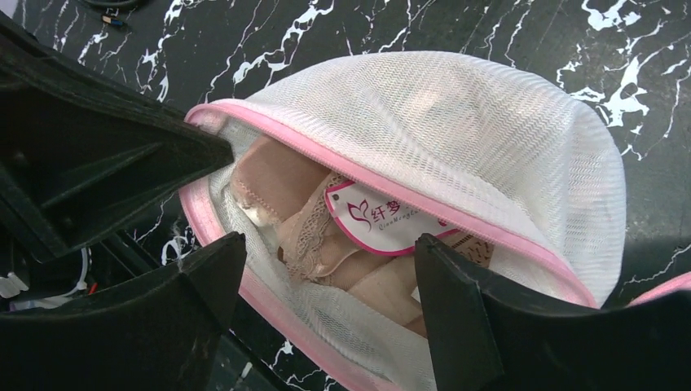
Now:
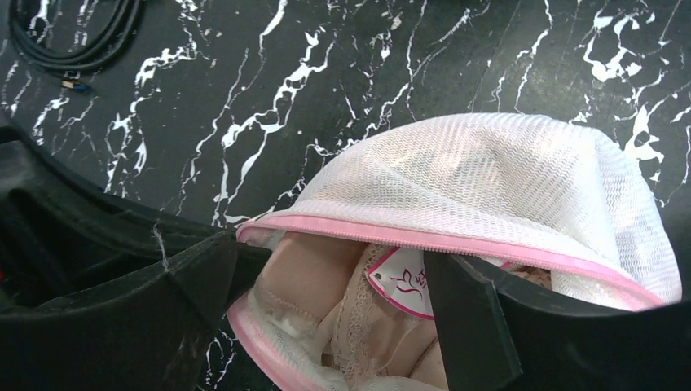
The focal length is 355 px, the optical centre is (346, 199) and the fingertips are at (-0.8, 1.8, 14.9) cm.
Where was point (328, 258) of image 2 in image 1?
[294, 165]
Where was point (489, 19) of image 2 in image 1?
out of view
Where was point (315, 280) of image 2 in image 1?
[283, 184]
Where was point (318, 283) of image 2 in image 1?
[285, 187]
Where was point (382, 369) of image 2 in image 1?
[324, 276]
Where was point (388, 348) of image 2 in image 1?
[333, 261]
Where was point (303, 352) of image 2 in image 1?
[261, 241]
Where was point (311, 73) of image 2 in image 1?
[318, 16]
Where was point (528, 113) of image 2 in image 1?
[517, 62]
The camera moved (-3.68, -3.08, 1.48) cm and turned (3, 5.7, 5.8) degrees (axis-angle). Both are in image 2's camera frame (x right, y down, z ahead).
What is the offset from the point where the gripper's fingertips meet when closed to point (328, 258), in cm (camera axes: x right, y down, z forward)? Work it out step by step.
Match in image 1: (294, 165)
Lens distortion: small
Without the rotation = (294, 165) rotated by (-3, -5.7, -5.8) degrees = (255, 190)
Shift in x = 255 - 328 = -73 px
Pixels from centre = 255 - 346 = -91 px
Depth = (focal length · move right - pixels from centre · move ahead) / shift = (355 · (-3.68) - (-91) · 1.48) / (-73) = (-1306.4 - (-134.68)) / (-73) = -1171.72 / (-73) = 16.1 cm
Right of the camera = (x - centre x) · depth / focal length = (328 - 346) · 16.1 / 355 = -0.8 cm
Down from the camera = (y - centre y) · depth / focal length = (258 - 199) · 16.1 / 355 = 2.7 cm
Offset = (right, down, depth) - fingertips = (-0.8, 2.7, 16.1) - (-0.8, 1.8, 14.9) = (0.0, 0.9, 1.2) cm
Would closing now pinch that exact spot? maybe
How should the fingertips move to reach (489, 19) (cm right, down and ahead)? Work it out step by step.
Match in image 1: out of view, so can't triangulate
Depth ≈ 22.7 cm
Right of the camera ≈ 9.3 cm
Down from the camera ≈ -11.6 cm
Offset = (right, down, depth) - fingertips = (9.3, -11.6, 22.7) - (-0.8, 1.8, 14.9) = (10.1, -13.4, 7.8) cm
Would closing now pinch that exact spot? no
